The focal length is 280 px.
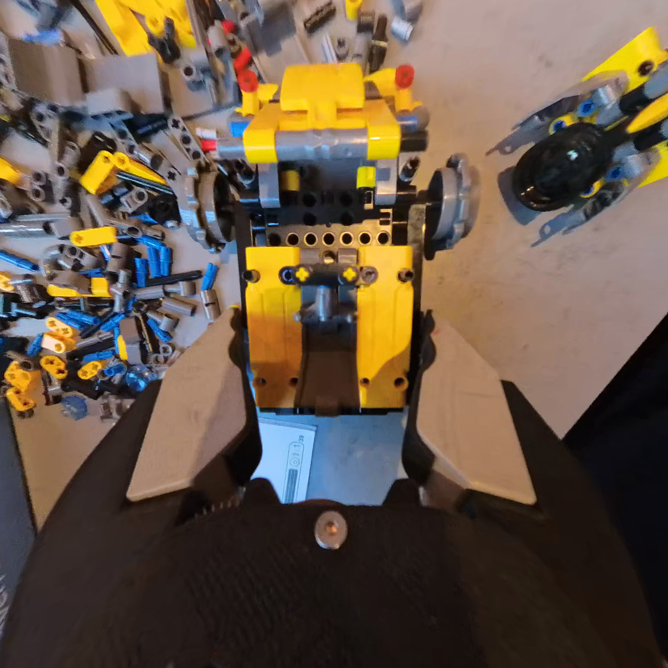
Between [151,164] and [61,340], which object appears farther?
[61,340]

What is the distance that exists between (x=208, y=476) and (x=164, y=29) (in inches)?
7.55

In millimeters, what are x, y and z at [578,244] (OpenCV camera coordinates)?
(133, -49, 152)

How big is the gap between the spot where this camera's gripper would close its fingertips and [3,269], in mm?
188

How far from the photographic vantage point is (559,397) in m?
0.17

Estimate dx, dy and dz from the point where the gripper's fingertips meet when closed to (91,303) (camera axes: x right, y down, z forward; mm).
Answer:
(-135, -2, 4)

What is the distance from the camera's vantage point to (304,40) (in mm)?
137

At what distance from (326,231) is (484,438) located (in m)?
0.10

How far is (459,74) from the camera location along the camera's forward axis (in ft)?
0.45

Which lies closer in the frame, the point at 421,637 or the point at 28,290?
the point at 421,637

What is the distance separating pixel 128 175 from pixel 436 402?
18.1 cm

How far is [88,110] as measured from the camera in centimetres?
12.7

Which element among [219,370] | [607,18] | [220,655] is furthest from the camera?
[607,18]

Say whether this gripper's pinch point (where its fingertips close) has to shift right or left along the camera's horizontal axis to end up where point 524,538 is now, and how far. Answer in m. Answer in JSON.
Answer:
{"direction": "right", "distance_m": 0.036}

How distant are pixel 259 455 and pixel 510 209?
16.9 cm

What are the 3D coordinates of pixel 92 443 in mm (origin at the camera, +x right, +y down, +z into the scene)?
(-155, 71, 180)

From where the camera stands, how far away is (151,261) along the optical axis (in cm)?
15.3

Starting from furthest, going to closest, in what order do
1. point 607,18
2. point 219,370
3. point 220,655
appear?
point 607,18 → point 219,370 → point 220,655

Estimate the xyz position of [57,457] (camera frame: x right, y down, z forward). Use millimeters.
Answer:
(-180, 80, 182)

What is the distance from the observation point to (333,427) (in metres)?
0.18

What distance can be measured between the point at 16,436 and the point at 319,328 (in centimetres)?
21.6

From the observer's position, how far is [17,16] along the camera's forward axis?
0.446 feet

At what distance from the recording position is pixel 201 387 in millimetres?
85

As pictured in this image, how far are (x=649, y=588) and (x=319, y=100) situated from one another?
0.34m

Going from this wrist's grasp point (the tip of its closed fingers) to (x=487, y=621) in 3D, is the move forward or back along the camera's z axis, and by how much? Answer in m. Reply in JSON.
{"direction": "back", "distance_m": 0.112}

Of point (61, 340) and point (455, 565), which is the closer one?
point (455, 565)

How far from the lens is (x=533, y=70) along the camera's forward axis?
0.451ft
